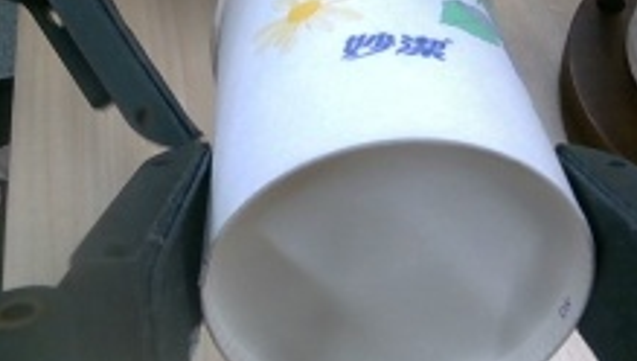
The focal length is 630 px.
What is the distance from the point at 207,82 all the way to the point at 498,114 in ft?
0.513

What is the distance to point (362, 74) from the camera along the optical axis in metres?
0.070

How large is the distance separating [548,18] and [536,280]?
0.522 ft

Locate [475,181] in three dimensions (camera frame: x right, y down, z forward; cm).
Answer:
(1.6, 0.0, 6.5)

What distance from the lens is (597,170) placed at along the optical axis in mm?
79

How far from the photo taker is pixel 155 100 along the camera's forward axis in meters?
0.115

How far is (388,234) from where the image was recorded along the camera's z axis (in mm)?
69

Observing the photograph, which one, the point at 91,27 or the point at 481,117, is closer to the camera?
the point at 481,117

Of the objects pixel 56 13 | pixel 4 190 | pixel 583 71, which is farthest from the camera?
pixel 4 190

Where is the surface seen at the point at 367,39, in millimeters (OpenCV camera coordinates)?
(6, -17, 76)

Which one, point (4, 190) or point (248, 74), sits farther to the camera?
point (4, 190)

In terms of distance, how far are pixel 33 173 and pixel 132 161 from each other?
0.110 ft

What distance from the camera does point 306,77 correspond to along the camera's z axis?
0.240ft

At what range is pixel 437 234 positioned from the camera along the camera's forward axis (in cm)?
6.9

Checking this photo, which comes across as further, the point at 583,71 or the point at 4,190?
the point at 4,190

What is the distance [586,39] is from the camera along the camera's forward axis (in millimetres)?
188

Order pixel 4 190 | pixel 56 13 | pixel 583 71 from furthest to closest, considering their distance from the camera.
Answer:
pixel 4 190 → pixel 583 71 → pixel 56 13

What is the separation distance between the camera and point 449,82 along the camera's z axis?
0.229 feet

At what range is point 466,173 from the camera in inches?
2.55

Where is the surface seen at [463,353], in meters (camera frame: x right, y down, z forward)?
(0.018, 0.022, 0.080)

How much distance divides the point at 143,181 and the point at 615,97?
145mm

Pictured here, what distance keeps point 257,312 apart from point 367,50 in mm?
33

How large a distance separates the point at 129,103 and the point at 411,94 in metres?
0.065
